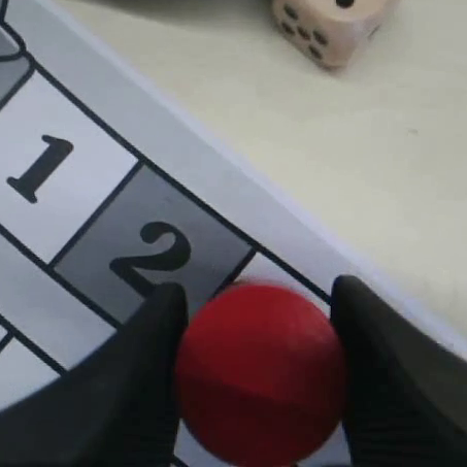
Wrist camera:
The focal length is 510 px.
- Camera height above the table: 161 millimetres
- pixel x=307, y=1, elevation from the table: 28 millimetres
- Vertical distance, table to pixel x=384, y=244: 0 millimetres
